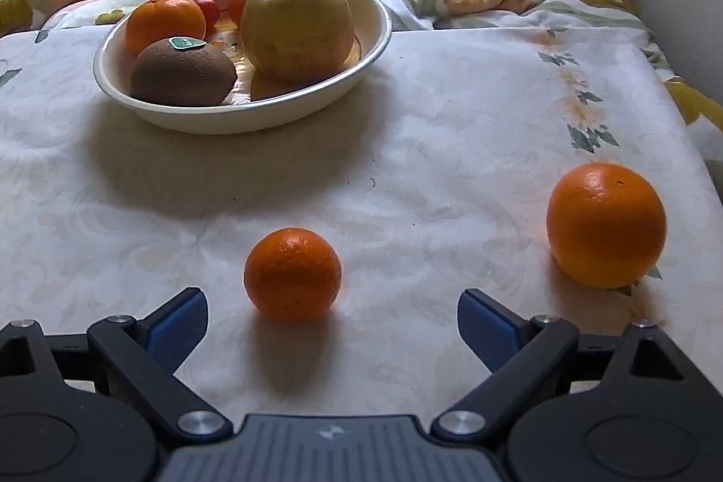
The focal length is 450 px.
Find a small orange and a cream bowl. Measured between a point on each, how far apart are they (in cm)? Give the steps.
Small orange: pixel (292, 271), depth: about 15.6 cm
Cream bowl: pixel (228, 117), depth: about 21.2 cm
Gap in the image plane: about 7.4 cm
Depth gap = 21.2 - 15.6 = 5.6 cm
Total distance = sqrt(gap in the image plane^2 + depth gap^2) = sqrt(7.4^2 + 5.6^2) = 9.3 cm
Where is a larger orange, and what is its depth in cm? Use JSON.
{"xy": [605, 223], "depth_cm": 15.4}
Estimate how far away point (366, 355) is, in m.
0.161
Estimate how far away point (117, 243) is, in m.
0.196
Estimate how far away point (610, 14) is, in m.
0.735
